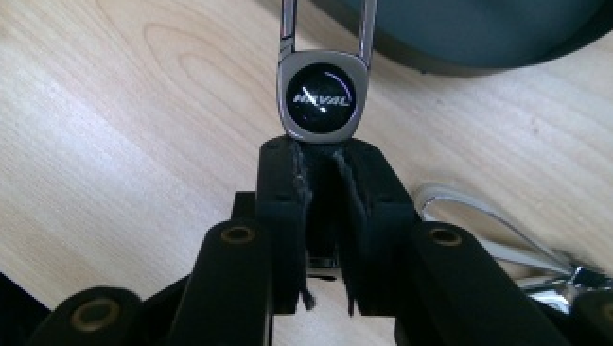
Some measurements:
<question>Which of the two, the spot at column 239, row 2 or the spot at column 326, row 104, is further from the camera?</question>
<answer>The spot at column 239, row 2</answer>
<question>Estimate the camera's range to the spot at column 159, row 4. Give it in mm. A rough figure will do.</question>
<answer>185 millimeters</answer>
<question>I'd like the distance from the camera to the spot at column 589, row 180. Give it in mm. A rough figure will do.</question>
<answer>202 millimeters</answer>
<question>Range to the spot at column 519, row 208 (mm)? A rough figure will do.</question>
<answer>202 millimeters</answer>
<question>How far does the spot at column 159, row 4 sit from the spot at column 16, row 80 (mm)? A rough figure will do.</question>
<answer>78 millimeters</answer>
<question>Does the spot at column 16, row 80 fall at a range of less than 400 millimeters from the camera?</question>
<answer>Yes</answer>
